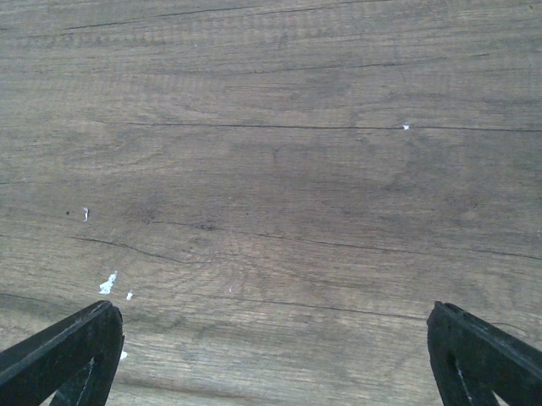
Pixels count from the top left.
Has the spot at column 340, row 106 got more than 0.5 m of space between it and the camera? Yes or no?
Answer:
No
